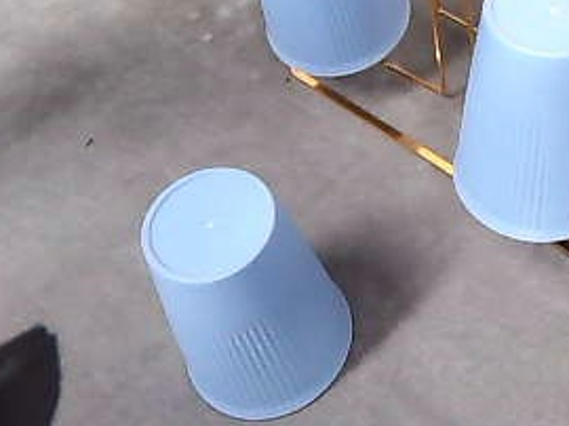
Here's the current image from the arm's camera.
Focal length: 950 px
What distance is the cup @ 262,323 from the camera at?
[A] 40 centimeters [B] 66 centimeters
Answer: A
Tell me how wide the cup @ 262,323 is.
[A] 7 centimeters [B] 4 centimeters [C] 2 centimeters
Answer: A
